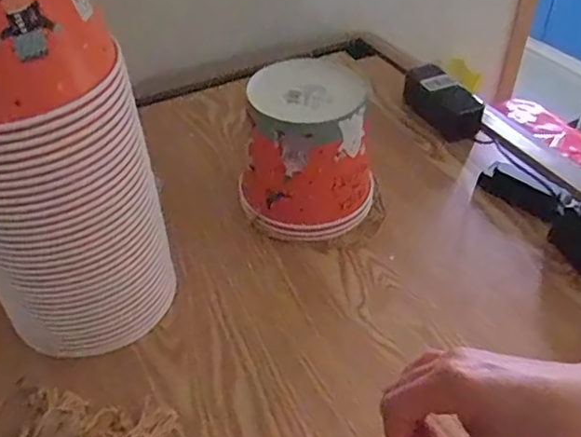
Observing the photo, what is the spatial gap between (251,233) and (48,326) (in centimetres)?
23.8

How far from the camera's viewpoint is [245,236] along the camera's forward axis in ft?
2.197

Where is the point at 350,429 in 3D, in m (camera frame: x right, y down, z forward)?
(0.052, 0.183, 0.505)

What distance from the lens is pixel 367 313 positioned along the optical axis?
59.3cm

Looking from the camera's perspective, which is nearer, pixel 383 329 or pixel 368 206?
pixel 383 329

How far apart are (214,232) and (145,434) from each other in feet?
0.855

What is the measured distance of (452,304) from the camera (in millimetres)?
601

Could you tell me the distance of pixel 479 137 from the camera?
78.9 centimetres

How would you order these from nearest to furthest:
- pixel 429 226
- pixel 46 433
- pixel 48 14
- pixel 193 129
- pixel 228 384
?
pixel 48 14
pixel 46 433
pixel 228 384
pixel 429 226
pixel 193 129

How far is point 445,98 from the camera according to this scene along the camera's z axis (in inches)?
32.38

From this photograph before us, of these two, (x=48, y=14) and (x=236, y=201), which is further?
(x=236, y=201)

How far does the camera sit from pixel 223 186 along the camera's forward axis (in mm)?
731

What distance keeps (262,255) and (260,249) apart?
0.034ft

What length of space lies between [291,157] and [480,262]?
24.2 centimetres

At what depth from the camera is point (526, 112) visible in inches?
45.18

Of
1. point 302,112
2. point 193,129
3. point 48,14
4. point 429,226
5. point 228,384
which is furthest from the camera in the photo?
point 193,129

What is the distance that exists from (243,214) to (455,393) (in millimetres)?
409

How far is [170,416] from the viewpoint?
1.674 ft

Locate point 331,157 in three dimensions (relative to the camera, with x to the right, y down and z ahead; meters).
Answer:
(0.044, -0.065, 0.606)

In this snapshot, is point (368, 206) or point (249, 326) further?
point (368, 206)

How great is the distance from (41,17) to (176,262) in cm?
33.5

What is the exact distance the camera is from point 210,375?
1.779 ft

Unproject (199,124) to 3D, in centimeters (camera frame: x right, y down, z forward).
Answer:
(-13.2, -13.7, 83.6)
